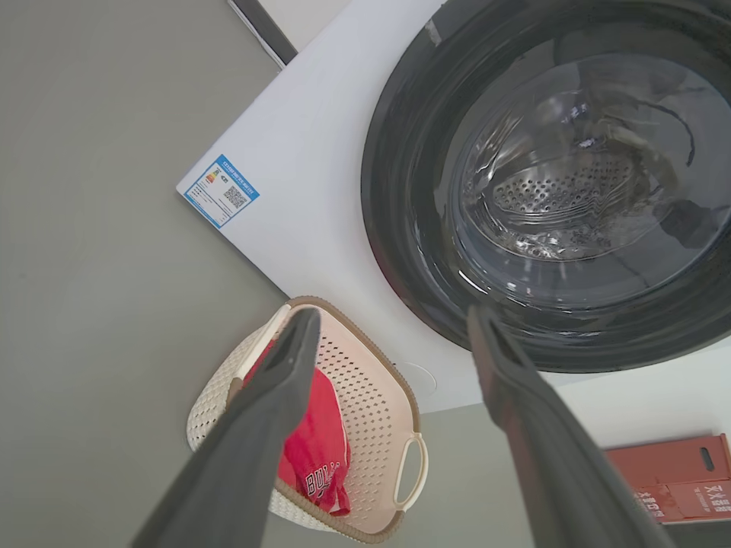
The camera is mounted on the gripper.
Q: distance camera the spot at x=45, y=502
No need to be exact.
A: About 36 cm
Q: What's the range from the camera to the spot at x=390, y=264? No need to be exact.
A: About 49 cm
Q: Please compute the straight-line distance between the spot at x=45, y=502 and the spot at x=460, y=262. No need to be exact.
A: About 50 cm
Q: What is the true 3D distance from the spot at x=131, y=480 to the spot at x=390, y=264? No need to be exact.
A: About 38 cm
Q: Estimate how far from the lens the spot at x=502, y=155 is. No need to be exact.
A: About 42 cm
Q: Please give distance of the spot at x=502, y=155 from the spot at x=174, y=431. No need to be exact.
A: About 51 cm
